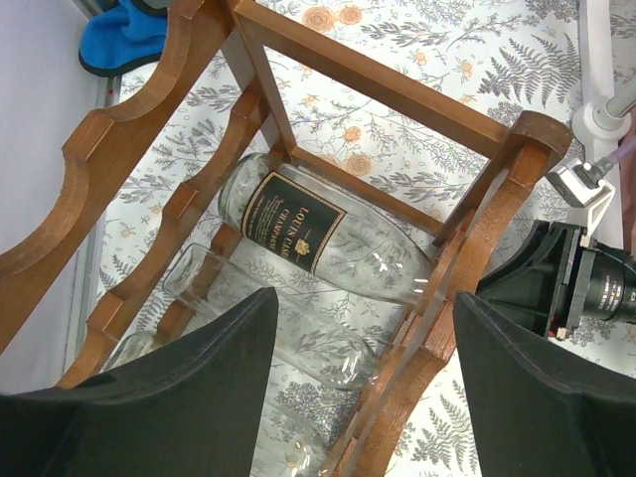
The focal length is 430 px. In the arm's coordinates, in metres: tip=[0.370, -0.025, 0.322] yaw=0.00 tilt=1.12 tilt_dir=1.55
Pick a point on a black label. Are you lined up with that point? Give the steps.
Black label: at (291, 219)
Spot straight below the gripper: (363, 333)
Offset right in the picture ≈ -0.062 m
Offset up in the picture ≈ 0.090 m
Picture right, in the arm's axes = (cos(yaw), sin(yaw)) = (cos(0.00), sin(0.00)) = (1.000, 0.000)
Picture up, in the arm's axes = (-sin(yaw), cos(yaw)) = (0.000, 1.000)
Move = offset right * picture right + offset up * picture up = -0.062 * (1.000, 0.000) + 0.090 * (0.000, 1.000) = (-0.062, 0.090) m
Target = tip + move = (0.370, -0.025) + (-0.062, 0.090) = (0.308, 0.065) m
Length of the move = sqrt((-0.062)^2 + 0.090^2) = 0.109 m
Lined up (within 0.02 m)? 0.109 >= 0.02, so no
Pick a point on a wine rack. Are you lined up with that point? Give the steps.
Wine rack: at (236, 27)
Spot straight below the gripper: (363, 333)
Offset right in the picture ≈ -0.081 m
Offset up in the picture ≈ 0.175 m
Picture right, in the arm's axes = (cos(yaw), sin(yaw)) = (cos(0.00), sin(0.00)) = (1.000, 0.000)
Picture up, in the arm's axes = (-sin(yaw), cos(yaw)) = (0.000, 1.000)
Move = offset right * picture right + offset up * picture up = -0.081 * (1.000, 0.000) + 0.175 * (0.000, 1.000) = (-0.081, 0.175) m
Target = tip + move = (0.370, -0.025) + (-0.081, 0.175) = (0.289, 0.150) m
Length of the move = sqrt((-0.081)^2 + 0.175^2) = 0.193 m
Lined up (within 0.02 m)? 0.193 >= 0.02, so no
